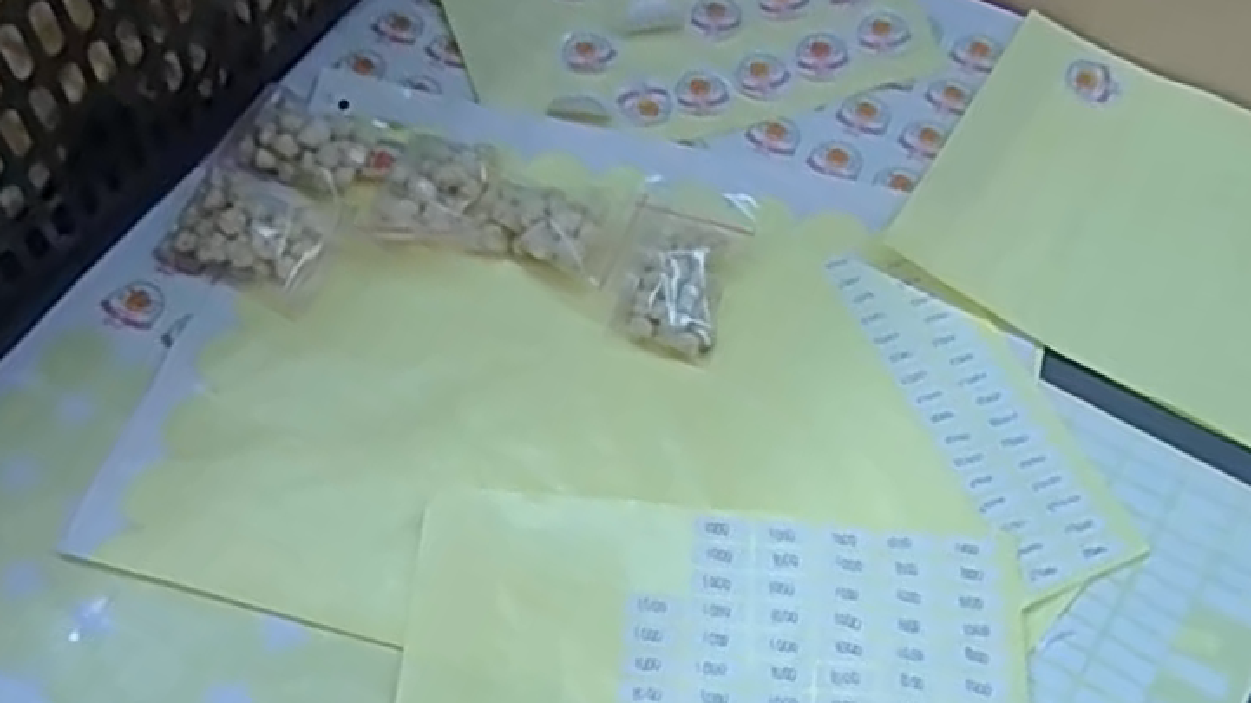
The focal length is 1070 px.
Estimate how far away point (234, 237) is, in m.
0.420
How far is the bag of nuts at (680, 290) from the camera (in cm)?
42.4
